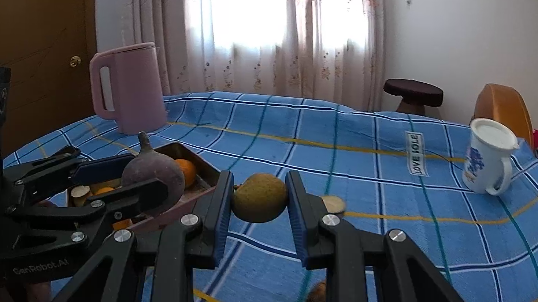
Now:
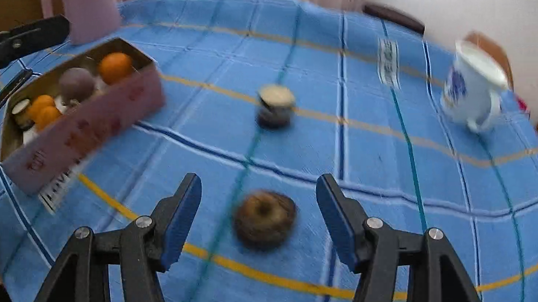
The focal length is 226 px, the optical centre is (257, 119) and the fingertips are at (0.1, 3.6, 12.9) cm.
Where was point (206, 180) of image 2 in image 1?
[278, 273]
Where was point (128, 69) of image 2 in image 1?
[193, 177]
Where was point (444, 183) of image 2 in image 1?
[467, 248]
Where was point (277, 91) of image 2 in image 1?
[331, 202]
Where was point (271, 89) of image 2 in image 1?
[327, 200]
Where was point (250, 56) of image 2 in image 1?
[299, 164]
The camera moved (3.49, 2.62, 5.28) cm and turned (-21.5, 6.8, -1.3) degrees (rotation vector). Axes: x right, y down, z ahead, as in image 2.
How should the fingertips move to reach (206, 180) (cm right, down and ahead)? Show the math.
Match in image 1: (278, 273)
Lens distortion: too large to triangulate
Depth ≈ 16.3 cm
Right of the camera ≈ -3.8 cm
Down from the camera ≈ 4.6 cm
Offset = (right, down, depth) - fingertips = (-3.8, 4.6, 16.3) - (0.1, 3.6, 12.9) = (-3.9, 1.0, 3.4) cm
If I closed now, would that point be between the fingertips? no
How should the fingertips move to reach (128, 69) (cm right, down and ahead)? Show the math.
Match in image 1: (193, 177)
Lens distortion: too large to triangulate
Depth ≈ 24.1 cm
Right of the camera ≈ -16.0 cm
Down from the camera ≈ -6.2 cm
Offset = (right, down, depth) - fingertips = (-16.0, -6.2, 24.1) - (0.1, 3.6, 12.9) = (-16.1, -9.8, 11.2) cm
If I closed now, would that point be between the fingertips? no
